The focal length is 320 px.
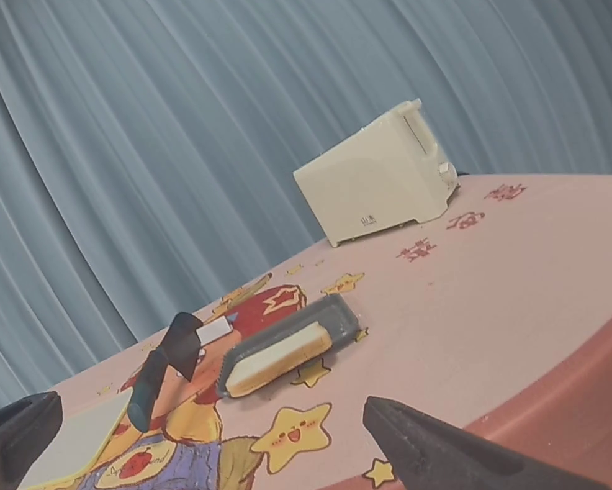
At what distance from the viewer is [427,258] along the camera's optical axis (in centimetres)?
36.8

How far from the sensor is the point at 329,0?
3.554 feet

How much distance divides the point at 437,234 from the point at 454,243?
0.153 ft

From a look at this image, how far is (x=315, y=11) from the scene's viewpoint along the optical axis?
1085 mm

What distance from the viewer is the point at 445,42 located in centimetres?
115.8

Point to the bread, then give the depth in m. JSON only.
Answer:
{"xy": [277, 353], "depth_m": 0.272}

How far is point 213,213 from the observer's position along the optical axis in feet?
3.809

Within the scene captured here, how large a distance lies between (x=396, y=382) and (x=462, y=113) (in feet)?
4.253

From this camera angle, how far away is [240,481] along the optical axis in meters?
0.187

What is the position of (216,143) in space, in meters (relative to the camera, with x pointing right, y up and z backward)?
(-0.318, 0.378, -1.122)

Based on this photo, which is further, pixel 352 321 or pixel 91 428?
pixel 91 428

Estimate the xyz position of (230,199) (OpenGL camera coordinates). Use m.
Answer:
(-0.273, 0.168, -1.160)

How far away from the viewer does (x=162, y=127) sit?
1.084 m

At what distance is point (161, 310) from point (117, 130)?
75.1 centimetres

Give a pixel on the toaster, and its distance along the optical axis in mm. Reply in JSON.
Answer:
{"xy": [375, 173], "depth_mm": 474}

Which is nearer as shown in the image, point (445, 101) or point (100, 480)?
point (100, 480)

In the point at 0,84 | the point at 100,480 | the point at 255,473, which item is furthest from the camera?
the point at 0,84

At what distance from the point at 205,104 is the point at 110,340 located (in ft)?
3.510

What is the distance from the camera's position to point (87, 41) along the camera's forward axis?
981 millimetres
